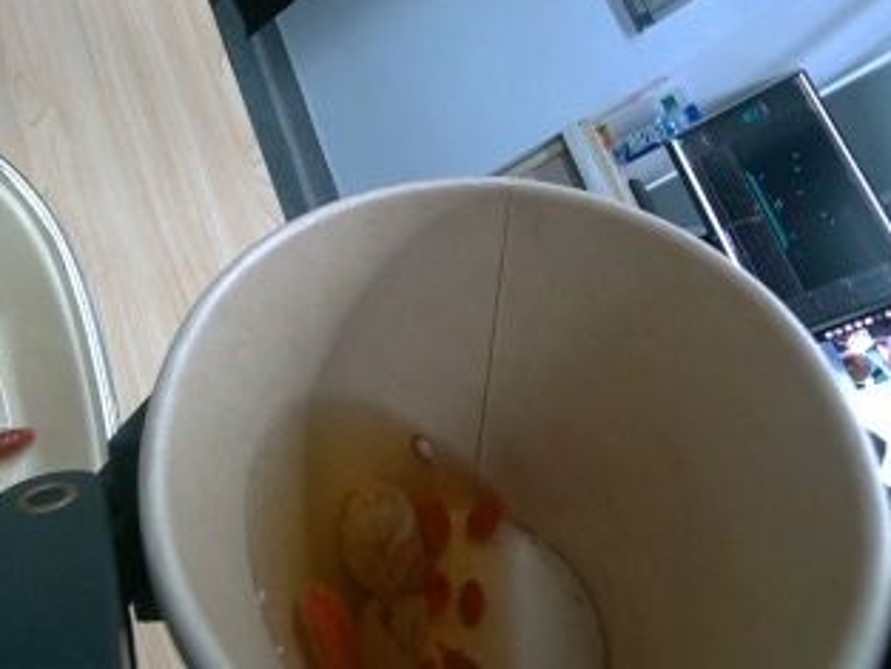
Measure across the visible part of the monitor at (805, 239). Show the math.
Physical span: about 59.8 cm
Edges: (730, 108), (848, 313)
Apparent span = sqrt((848 - 730)^2 + (313 - 108)^2) = 237 px
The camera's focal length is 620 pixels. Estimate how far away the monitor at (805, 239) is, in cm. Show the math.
Distance from the camera = focal length * physical span / apparent span = 620 * 59.8 / 237 = 156.4 cm
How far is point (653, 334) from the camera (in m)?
0.093
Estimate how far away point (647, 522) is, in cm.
10.1
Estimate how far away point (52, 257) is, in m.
0.152
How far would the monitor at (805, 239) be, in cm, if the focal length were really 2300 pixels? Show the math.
Distance from the camera = focal length * physical span / apparent span = 2300 * 59.8 / 237 = 580.3 cm
